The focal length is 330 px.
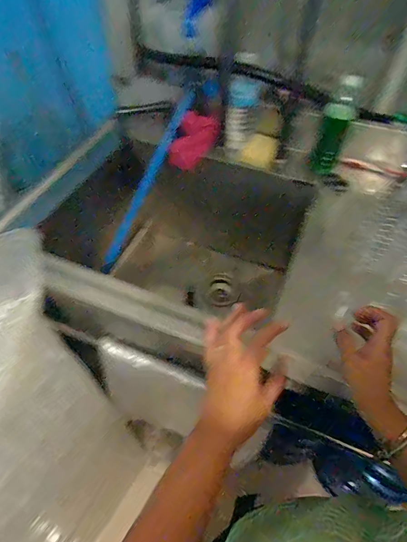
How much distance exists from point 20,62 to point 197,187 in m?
0.489

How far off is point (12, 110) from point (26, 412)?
685 mm

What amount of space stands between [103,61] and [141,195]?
339 millimetres

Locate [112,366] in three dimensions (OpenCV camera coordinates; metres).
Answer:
(-0.237, 0.249, 0.876)

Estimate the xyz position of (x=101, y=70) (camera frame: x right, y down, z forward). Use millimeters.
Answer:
(-244, -482, 801)

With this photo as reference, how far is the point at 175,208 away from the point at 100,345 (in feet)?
1.424

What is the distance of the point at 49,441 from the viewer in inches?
21.98

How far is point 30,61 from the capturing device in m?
0.750

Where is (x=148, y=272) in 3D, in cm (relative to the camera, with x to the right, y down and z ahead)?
(-17.6, 0.5, 106.6)

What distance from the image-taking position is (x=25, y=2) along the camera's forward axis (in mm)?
677

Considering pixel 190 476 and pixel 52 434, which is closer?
pixel 190 476

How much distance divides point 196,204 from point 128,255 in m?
0.275

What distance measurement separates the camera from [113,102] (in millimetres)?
869

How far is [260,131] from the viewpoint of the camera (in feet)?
2.541

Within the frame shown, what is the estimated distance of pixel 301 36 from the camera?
1.690 feet

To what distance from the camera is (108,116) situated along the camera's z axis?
0.883 m

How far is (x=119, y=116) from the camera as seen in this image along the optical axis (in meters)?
0.863

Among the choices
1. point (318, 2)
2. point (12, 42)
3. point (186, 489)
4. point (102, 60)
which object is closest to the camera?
point (186, 489)

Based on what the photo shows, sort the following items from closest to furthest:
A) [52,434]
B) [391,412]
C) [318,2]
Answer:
[391,412] < [318,2] < [52,434]

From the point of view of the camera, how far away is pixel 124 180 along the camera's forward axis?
0.960 m

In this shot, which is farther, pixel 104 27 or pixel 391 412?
pixel 104 27

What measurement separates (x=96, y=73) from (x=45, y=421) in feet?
2.511

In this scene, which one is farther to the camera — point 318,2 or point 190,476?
point 318,2
